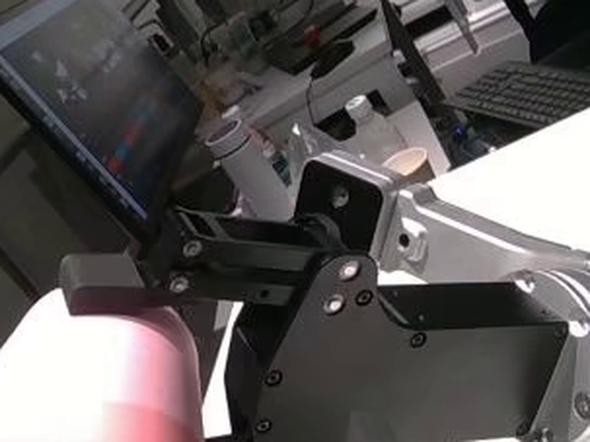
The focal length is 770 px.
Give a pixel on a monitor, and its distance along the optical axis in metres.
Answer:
[94, 111], 1.141 metres

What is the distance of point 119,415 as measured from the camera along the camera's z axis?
0.135 metres

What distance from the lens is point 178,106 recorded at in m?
1.547

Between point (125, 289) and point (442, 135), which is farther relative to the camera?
point (442, 135)

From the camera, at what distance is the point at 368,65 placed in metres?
1.484

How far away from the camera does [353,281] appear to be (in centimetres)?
20.5

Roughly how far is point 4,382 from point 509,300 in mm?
161

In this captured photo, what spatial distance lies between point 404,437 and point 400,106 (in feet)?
4.189

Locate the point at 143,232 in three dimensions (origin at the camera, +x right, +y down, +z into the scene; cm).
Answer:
(-21.1, 1.6, 104.3)

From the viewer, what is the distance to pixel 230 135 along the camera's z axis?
3.867 ft

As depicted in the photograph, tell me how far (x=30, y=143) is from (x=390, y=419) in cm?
123.8

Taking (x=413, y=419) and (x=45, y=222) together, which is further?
(x=45, y=222)

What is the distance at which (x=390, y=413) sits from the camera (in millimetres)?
231

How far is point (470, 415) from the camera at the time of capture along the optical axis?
24.5cm

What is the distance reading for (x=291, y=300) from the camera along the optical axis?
20.6 centimetres

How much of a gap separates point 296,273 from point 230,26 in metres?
1.890

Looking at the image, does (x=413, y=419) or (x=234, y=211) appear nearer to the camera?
(x=413, y=419)

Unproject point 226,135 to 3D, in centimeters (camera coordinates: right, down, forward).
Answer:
(-10.8, -13.3, 118.8)
